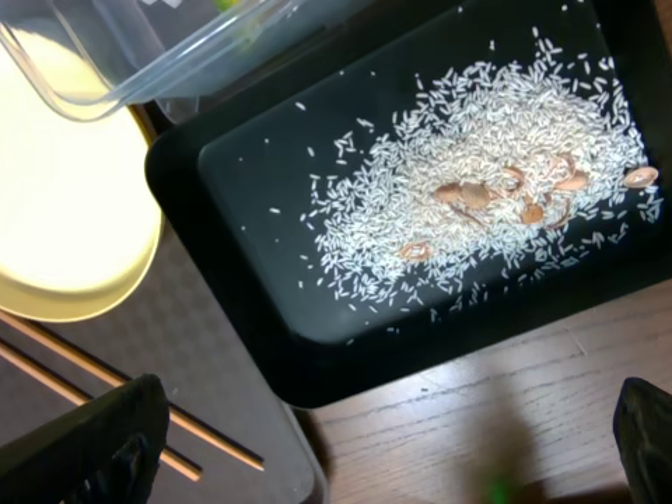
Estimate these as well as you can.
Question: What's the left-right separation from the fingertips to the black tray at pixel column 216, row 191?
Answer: left by 11.0 cm

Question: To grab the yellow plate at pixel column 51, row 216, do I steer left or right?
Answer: left

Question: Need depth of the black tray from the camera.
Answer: about 29.1 cm

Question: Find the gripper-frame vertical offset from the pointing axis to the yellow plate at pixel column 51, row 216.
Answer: down by 3.6 cm

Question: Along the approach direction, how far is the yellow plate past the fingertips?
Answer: about 21.6 cm

